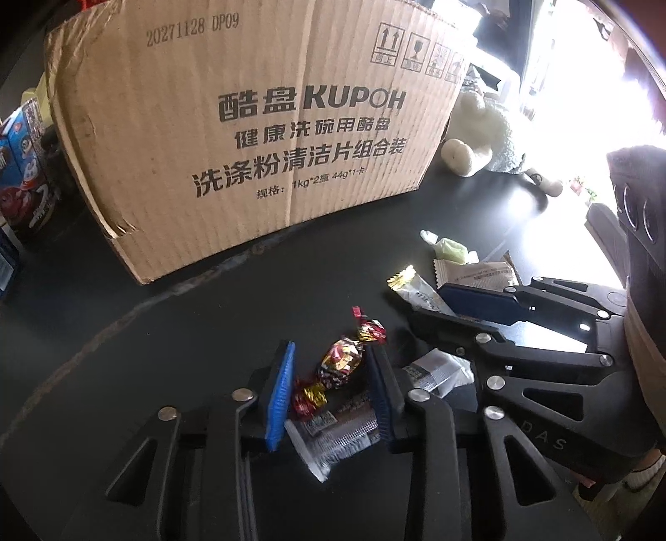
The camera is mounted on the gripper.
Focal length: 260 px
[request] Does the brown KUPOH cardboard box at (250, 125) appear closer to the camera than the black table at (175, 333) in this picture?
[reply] Yes
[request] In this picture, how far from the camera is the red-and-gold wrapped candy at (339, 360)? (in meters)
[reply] ~0.114 m
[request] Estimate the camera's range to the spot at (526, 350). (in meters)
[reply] ~0.077 m
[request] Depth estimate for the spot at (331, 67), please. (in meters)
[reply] ~0.081 m
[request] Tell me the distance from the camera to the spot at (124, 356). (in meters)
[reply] ~0.104 m
